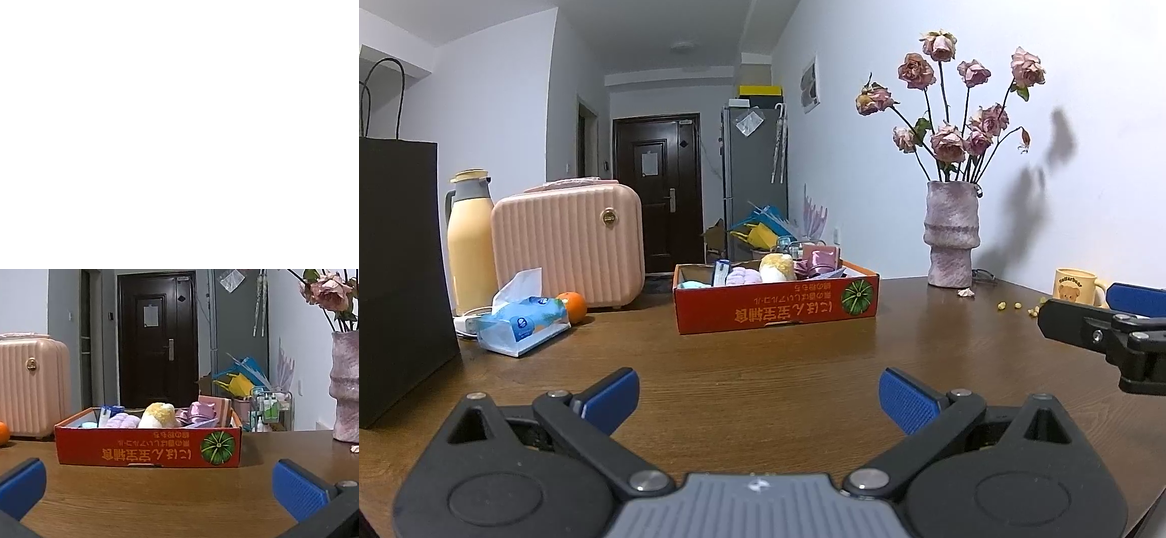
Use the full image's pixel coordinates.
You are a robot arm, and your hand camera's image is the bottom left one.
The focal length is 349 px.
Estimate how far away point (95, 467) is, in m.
0.606
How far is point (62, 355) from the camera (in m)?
0.842
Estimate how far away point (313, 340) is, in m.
1.758
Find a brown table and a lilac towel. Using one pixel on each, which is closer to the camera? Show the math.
Brown table: at (159, 510), depth ≈ 42.7 cm
Lilac towel: at (120, 421), depth ≈ 65.6 cm
Comparison: 42.7 < 65.6
Answer: brown table
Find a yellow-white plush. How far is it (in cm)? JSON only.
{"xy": [158, 415], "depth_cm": 66.7}
